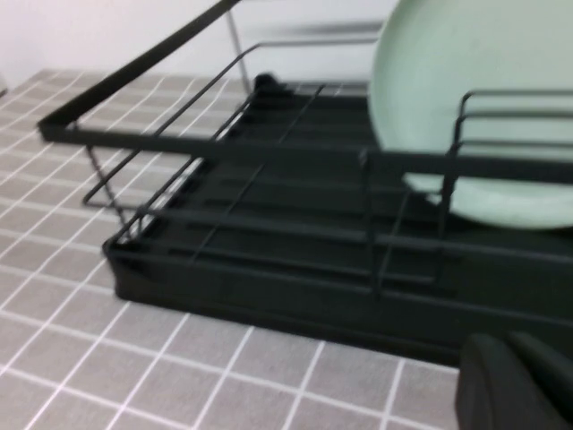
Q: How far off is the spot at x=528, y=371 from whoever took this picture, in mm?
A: 98 millimetres
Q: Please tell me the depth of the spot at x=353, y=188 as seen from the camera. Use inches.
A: 17.1 inches
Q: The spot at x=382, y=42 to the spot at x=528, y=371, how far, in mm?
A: 292 millimetres
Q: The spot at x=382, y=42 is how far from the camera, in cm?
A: 35.1 centimetres
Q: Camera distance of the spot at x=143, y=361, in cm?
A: 34.5 centimetres
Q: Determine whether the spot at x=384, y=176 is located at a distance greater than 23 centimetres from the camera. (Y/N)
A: Y
